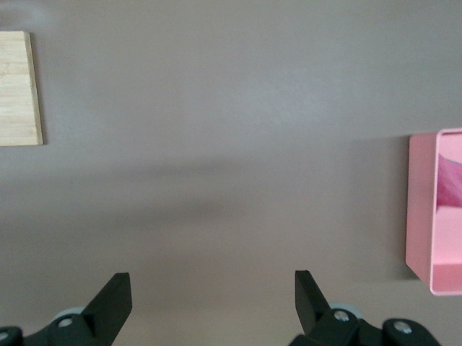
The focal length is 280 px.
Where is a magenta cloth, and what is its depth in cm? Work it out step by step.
Pixel: (450, 169)
Endpoints: (449, 160), (449, 205)
Span in pixels = 205 - 160 = 45 px
Real span: about 9.7 cm
Depth = focal length * real span / span in pixels = 280 * 9.7 / 45 = 60.4 cm
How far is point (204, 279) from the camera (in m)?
0.664
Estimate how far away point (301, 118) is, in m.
0.598
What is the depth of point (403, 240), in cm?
63.0
